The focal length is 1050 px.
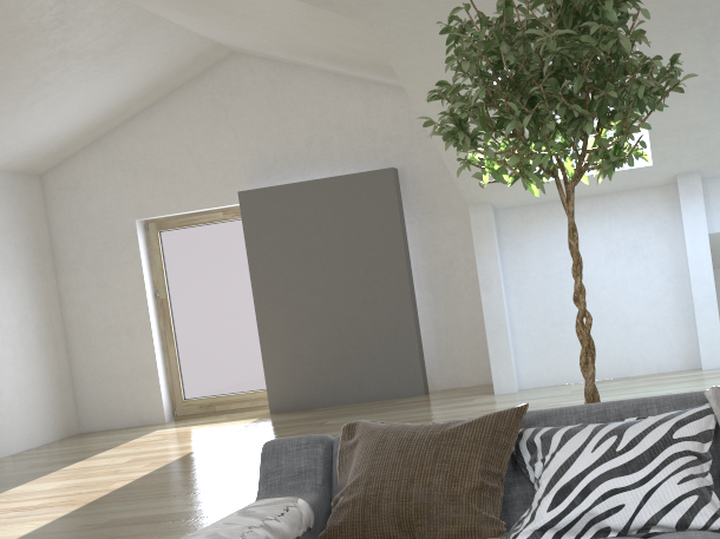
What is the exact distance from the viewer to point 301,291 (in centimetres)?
1055

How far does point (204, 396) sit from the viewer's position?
37.5 ft

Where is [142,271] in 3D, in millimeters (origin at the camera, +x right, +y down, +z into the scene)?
(-2253, 34, 11373)

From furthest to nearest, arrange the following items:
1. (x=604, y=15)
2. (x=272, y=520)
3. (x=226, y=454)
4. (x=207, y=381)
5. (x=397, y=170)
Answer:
(x=207, y=381) → (x=397, y=170) → (x=226, y=454) → (x=604, y=15) → (x=272, y=520)

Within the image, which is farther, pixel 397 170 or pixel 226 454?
pixel 397 170

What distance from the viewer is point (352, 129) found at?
35.1 ft

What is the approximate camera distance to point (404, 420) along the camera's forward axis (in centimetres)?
850

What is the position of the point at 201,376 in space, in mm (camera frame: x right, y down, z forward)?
(-1671, 1150, 11438)

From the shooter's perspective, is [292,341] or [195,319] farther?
[195,319]

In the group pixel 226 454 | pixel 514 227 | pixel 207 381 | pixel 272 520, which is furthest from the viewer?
pixel 207 381

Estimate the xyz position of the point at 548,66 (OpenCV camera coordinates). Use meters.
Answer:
(0.58, -0.62, 3.20)

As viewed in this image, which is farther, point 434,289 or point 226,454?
point 434,289

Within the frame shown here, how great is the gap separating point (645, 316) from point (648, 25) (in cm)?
313

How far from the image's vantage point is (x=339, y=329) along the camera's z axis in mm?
10450

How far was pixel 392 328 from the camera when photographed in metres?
10.3

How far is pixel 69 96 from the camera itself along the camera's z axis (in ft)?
33.2

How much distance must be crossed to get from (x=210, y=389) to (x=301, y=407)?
1307mm

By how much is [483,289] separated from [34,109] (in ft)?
14.4

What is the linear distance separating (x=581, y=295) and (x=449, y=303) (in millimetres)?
7214

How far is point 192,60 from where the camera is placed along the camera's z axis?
10725 mm

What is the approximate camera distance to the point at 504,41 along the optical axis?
321 cm

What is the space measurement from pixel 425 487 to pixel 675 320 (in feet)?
22.6

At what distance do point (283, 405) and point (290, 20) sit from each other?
4.36 m
